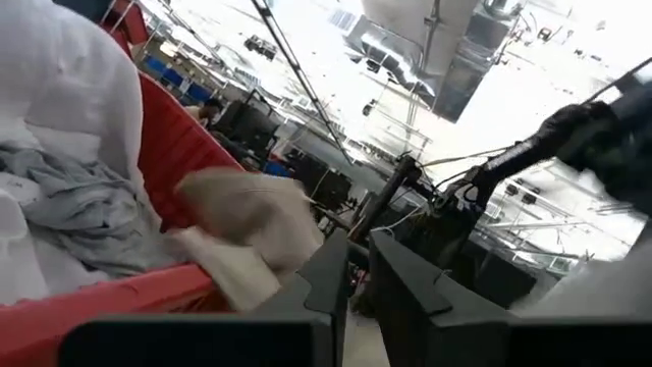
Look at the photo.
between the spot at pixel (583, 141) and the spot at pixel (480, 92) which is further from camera spot at pixel (480, 92)
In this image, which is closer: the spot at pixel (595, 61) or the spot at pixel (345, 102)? spot at pixel (595, 61)
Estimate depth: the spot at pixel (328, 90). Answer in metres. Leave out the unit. 5.2
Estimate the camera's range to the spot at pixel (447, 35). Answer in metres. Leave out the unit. 3.5
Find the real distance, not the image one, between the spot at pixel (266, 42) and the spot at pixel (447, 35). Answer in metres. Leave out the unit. 2.9
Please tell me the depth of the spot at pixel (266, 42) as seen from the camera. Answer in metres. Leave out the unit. 5.2
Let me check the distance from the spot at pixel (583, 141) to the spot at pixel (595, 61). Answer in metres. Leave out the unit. 3.4
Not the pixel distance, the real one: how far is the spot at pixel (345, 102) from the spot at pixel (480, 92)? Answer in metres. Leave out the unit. 2.0
